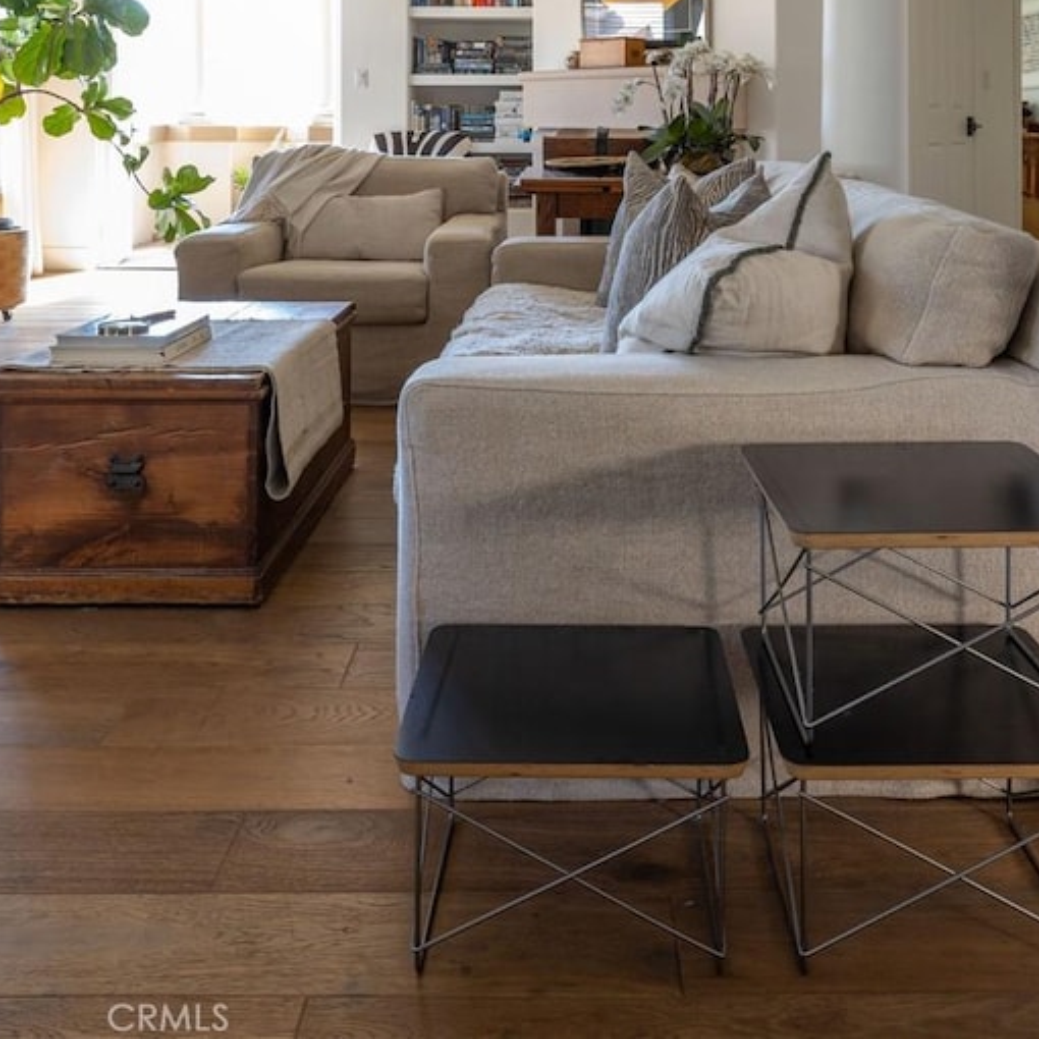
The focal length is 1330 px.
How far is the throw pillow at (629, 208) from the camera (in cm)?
336.9
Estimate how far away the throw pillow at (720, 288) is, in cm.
194.7
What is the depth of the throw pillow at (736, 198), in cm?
272.1
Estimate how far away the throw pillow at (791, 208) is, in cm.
211.3
